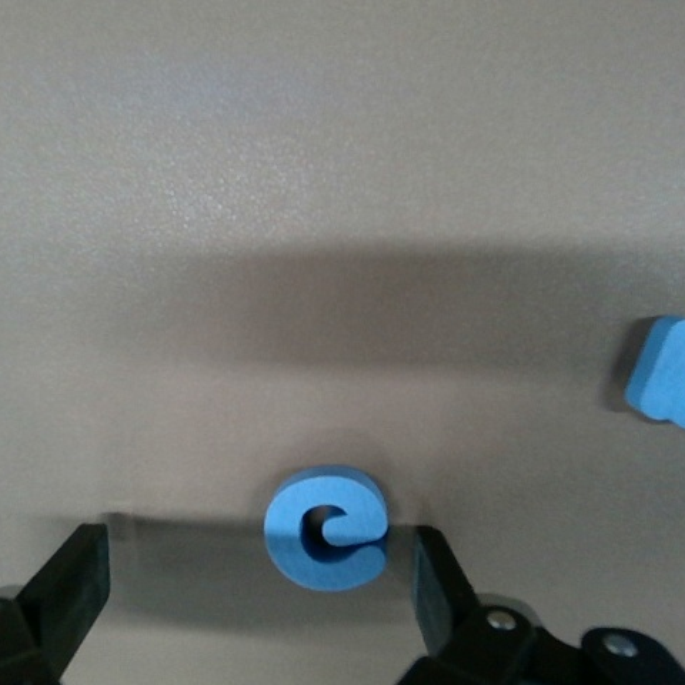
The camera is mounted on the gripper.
(1) How wide is the blue letter at (346, 560), so I know how far to open the claw?
Solution: 0.031 m.
(2) How far does the blue letter at (346, 560) lie from the point of view of this shot?
Solution: 0.140 m.
